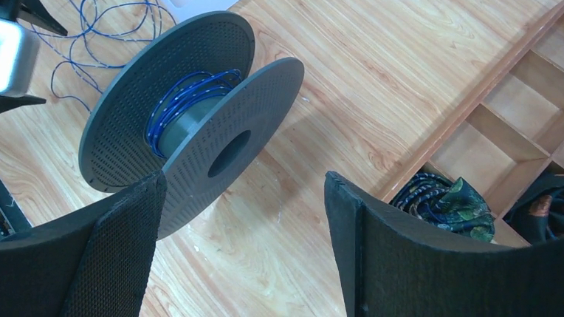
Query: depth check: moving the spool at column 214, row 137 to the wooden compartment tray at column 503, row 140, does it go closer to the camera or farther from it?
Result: farther
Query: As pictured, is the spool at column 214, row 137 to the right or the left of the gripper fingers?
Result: left
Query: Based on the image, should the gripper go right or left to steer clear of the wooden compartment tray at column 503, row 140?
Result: left
